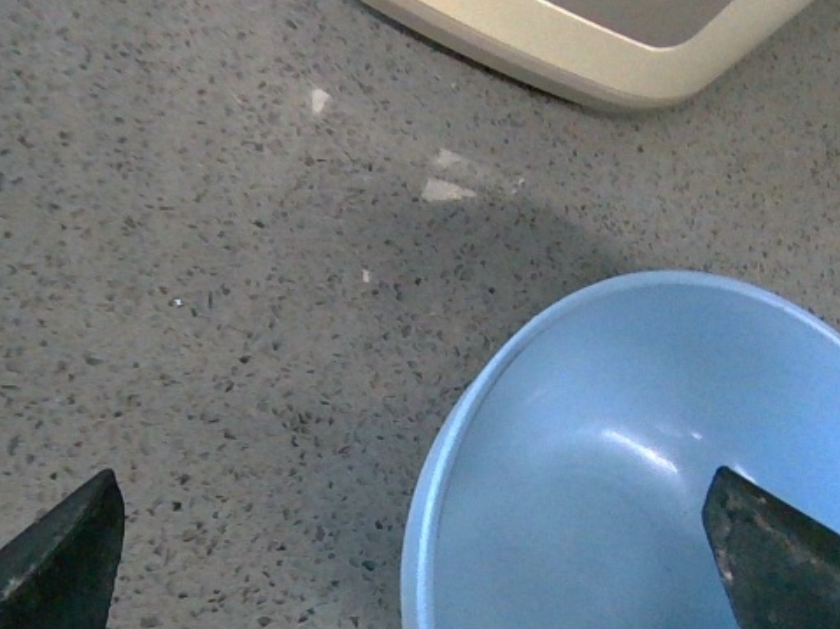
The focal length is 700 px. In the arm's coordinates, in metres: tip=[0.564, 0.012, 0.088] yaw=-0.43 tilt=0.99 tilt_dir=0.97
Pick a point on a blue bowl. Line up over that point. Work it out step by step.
Blue bowl: pixel (570, 624)
Where the gripper would land: (293, 562)
Gap right in the image ≈ 0.072 m
Gap up in the image ≈ -0.011 m
Image right, in the arm's axes = (cos(yaw), sin(yaw)) = (cos(-0.43), sin(-0.43)) = (0.909, -0.417)
Image up, in the arm's axes = (-sin(yaw), cos(yaw)) = (0.417, 0.909)
Move = gap right × image right + gap up × image up = 0.072 × (0.909, -0.417) + (-0.011) × (0.417, 0.909) = (0.061, -0.040) m
New position = tip + move = (0.564, 0.012) + (0.061, -0.040) = (0.625, -0.028) m
Distance to move = √(0.061² + (-0.040)²) = 0.073 m
Lined up before moving (within 0.02 m)? 0.073 ≥ 0.02, so no
